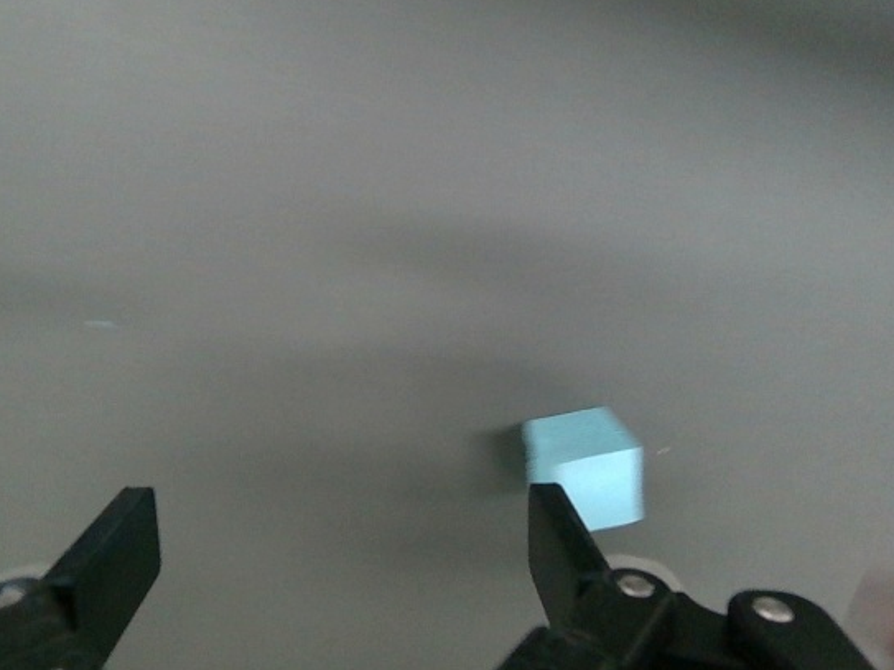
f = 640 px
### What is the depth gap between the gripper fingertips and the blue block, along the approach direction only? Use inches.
about 11.4 inches

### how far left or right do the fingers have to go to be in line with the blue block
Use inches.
right 6.0 inches

